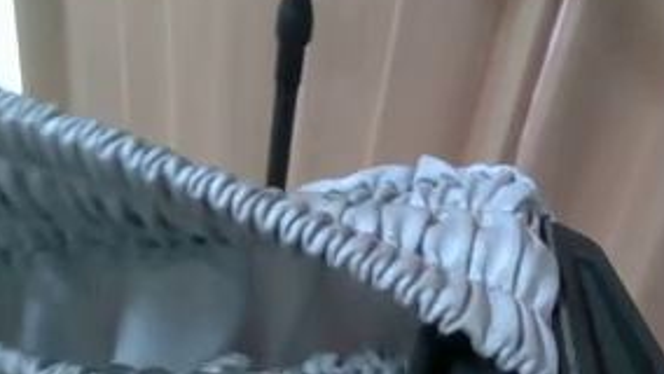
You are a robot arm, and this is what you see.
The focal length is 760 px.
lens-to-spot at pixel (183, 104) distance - 133 cm
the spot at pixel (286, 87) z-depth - 108 cm
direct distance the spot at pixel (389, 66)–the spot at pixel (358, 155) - 16 cm
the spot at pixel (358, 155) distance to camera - 107 cm
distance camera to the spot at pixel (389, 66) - 96 cm
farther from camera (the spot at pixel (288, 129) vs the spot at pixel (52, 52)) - the spot at pixel (52, 52)
